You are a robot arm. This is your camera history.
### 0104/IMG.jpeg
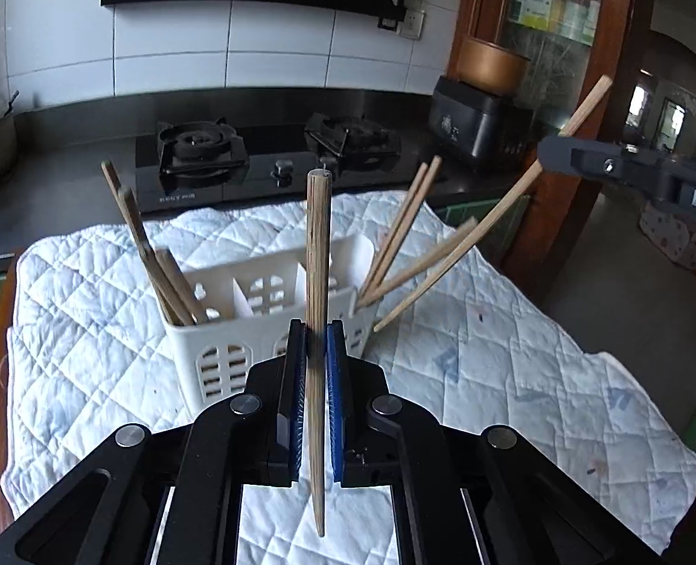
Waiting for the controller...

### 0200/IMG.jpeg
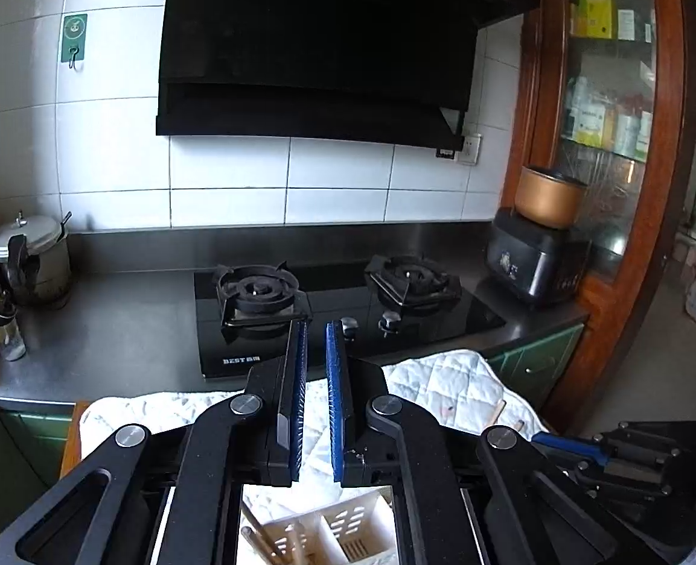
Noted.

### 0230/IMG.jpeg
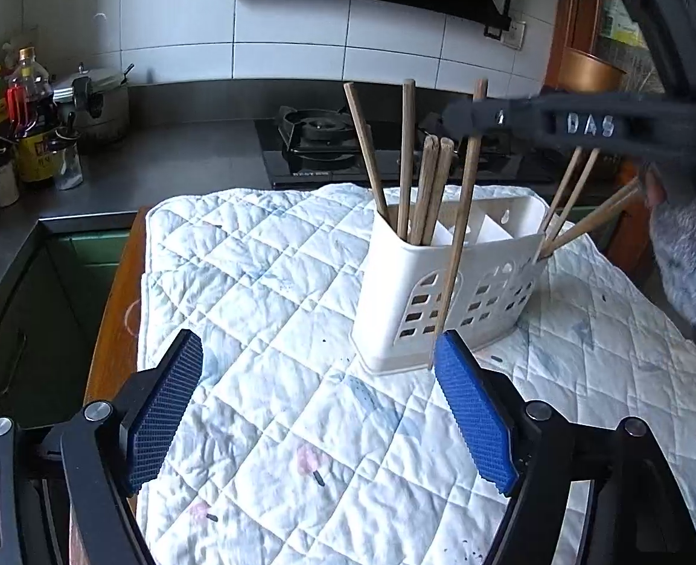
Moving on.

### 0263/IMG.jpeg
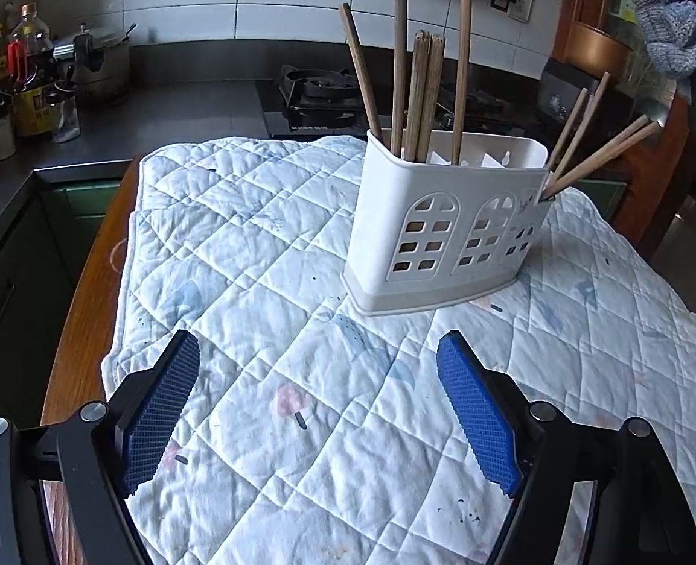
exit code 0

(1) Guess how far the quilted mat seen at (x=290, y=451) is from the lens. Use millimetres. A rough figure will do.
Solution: 224
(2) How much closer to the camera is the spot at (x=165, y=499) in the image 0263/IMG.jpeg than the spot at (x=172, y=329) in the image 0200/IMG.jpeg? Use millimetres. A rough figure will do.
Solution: 557
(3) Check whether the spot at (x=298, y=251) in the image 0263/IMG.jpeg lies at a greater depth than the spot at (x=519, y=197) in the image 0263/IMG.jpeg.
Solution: yes
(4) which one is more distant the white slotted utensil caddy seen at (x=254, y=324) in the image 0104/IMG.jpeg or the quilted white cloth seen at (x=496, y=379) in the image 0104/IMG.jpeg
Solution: quilted white cloth
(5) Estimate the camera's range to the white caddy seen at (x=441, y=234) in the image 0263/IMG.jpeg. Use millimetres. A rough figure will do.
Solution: 276
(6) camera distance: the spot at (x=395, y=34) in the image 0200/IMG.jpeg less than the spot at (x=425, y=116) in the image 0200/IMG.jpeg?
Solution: yes
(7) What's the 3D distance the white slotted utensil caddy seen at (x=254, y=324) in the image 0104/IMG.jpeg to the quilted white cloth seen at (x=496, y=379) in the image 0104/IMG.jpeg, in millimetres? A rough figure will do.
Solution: 314
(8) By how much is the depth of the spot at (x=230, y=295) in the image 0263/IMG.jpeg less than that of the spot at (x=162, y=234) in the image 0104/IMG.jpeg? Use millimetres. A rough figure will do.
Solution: 208
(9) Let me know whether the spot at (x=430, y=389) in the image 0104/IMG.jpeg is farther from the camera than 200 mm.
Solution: yes
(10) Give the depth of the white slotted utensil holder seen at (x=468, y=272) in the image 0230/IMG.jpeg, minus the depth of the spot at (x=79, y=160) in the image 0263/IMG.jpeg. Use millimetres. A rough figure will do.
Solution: -206
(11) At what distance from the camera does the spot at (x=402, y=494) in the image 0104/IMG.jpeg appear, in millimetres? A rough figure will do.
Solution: 67
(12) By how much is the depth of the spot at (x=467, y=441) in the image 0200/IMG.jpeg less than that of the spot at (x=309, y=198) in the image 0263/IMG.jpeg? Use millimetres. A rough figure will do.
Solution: 369
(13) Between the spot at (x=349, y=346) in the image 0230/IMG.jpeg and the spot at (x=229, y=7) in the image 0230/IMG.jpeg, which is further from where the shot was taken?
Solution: spot at (x=229, y=7) in the image 0230/IMG.jpeg
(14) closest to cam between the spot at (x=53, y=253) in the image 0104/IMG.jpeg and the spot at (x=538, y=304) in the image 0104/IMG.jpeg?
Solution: spot at (x=53, y=253) in the image 0104/IMG.jpeg
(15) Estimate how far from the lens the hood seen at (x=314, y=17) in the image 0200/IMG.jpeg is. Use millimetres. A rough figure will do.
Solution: 729
